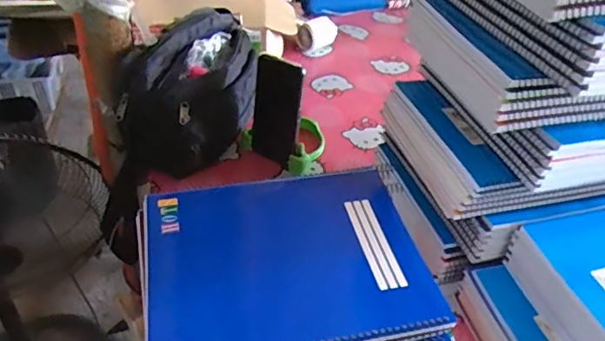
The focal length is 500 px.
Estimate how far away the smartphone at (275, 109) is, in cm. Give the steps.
Opposite edges: (281, 58), (271, 160)
Real span across the view ≈ 14.8 cm
Apparent span = √((281 − 271)² + (160 − 58)²) = 102 px
Distance from the camera = focal length × real span / apparent span = 500 × 14.8 / 102 = 72.5 cm
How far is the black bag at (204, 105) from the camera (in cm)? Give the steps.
Opposite edges: (189, 14), (188, 175)
Real span across the view ≈ 24.3 cm
Apparent span = √((189 − 188)² + (175 − 14)²) = 161 px
Distance from the camera = focal length × real span / apparent span = 500 × 24.3 / 161 = 75.5 cm
